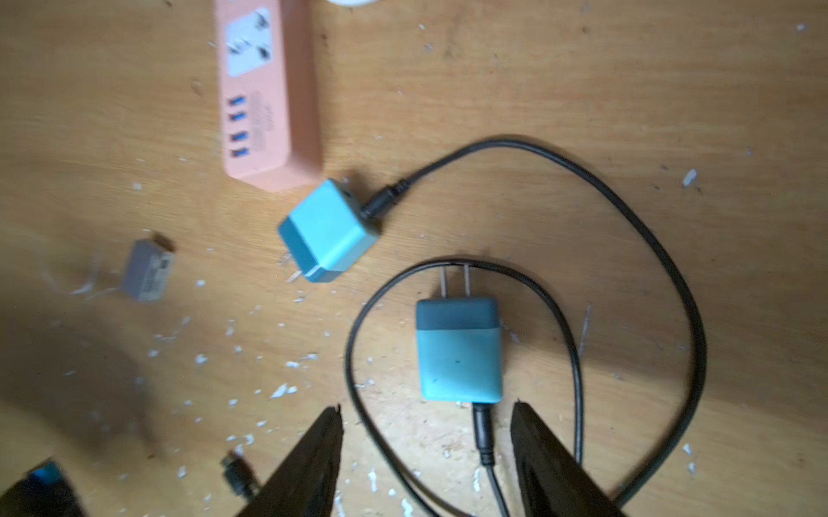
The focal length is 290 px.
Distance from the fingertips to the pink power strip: 17.5 centimeters.
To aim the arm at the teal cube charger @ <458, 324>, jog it 1.7 centimeters right and 0.1 centimeters up.
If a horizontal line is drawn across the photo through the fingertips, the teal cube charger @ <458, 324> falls above it.
